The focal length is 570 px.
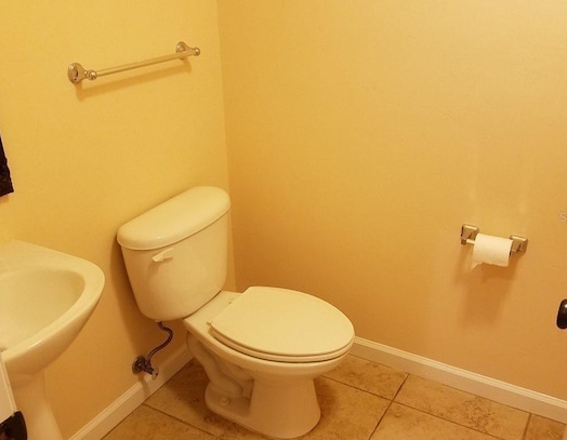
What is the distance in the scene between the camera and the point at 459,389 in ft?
7.04

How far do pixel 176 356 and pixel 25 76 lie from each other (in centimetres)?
125

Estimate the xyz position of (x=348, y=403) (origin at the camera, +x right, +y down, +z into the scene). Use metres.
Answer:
(0.24, 0.68, 2.09)

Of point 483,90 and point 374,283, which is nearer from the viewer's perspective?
point 483,90

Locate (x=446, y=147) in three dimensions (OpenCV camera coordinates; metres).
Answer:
(0.52, -0.23, 1.84)

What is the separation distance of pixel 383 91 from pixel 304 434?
3.91ft

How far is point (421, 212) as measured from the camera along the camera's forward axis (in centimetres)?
196

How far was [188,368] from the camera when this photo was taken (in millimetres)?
2307

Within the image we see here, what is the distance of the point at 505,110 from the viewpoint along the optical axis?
171 centimetres

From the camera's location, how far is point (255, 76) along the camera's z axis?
209 cm

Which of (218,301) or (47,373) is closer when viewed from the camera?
(47,373)

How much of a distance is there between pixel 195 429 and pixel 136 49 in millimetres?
1304

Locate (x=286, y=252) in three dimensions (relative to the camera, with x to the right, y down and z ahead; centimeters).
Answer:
(1, 13, 232)

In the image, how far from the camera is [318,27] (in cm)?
191

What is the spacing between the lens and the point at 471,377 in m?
2.11

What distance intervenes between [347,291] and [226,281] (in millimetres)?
550

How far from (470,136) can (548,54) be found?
0.32 meters

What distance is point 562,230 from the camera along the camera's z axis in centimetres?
176

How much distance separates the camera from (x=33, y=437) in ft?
4.54

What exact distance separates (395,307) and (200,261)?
2.56ft
